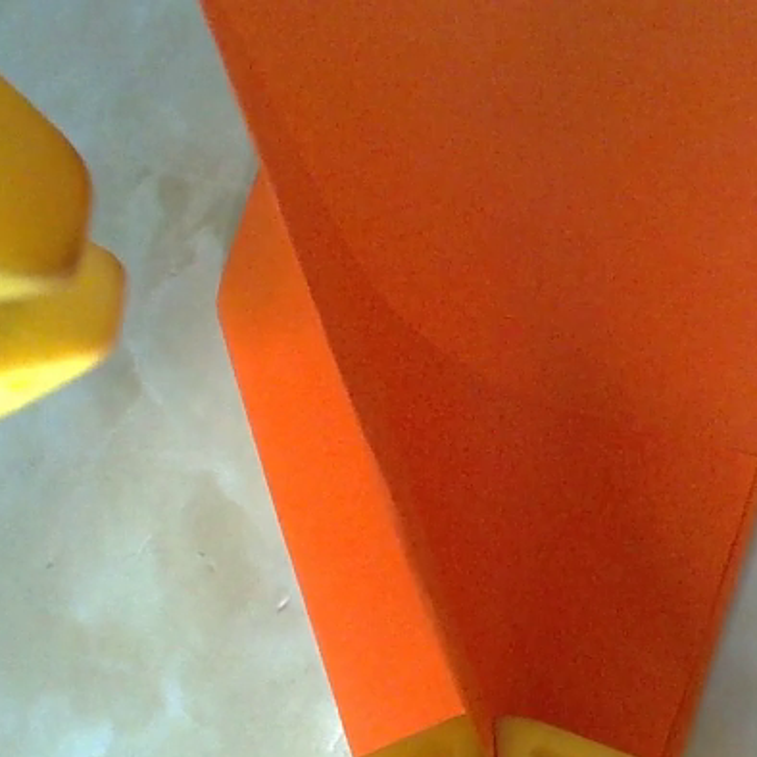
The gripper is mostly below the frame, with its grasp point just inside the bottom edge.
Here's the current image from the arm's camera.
In the gripper's own coordinates, how far up or down is the orange paper seen at (565, 212) from its approach axis? [cm] Positive means up.
Answer: 5.9
After a 9.4 cm push forward along its pointing axis, is the end effector still shy of the orange paper seen at (565, 212)? Write 1 for yes and 0 for no.
Answer: 0
Q: lateral offset of the orange paper seen at (565, 212) from the end effector's fingertips. [cm] Positive means right.
Answer: 1.0
